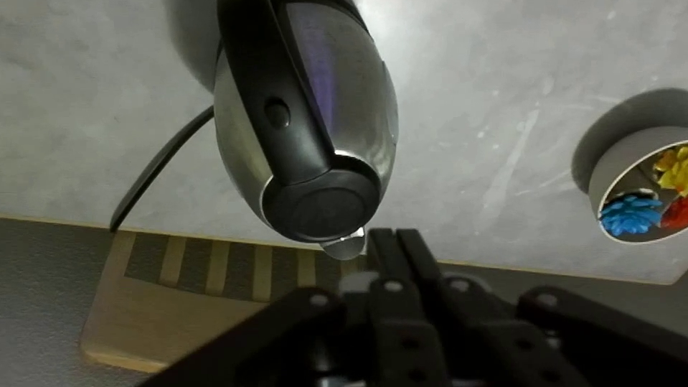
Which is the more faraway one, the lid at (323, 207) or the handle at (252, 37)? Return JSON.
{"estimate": "lid"}

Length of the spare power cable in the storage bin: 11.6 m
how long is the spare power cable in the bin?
The spare power cable is 11.6 m long.

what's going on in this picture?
A black gripper is pointed at a steel and black kettle lying in view on a grey surface, with a round pot of blue, yellow and red flowers off to the right.

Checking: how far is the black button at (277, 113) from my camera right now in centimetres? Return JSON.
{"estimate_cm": 31.4}

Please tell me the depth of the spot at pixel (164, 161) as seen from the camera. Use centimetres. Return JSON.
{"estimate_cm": 58.0}

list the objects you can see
kettle, pot of colourful flowers, slatted wooden item, gripper

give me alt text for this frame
Wrist camera view looking down on a grey surface, with an appliance and a colourful decoration above a black gripper.

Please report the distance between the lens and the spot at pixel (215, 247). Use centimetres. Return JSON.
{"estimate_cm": 70.9}

